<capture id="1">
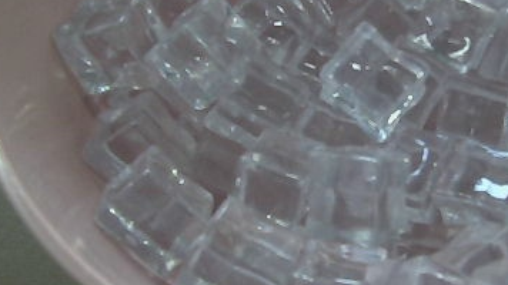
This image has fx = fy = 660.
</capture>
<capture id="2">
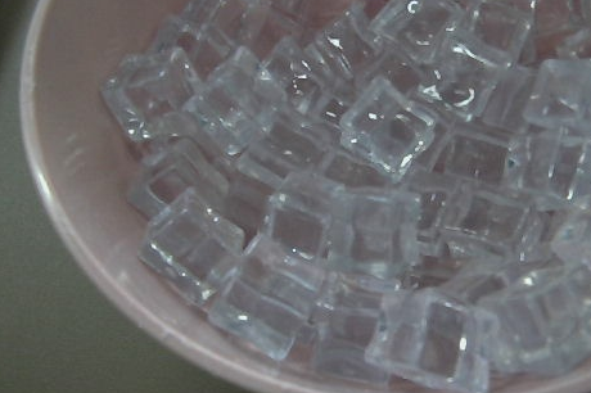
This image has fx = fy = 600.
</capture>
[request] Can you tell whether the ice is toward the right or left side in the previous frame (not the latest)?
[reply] Right.
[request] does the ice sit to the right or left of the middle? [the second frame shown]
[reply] Left.
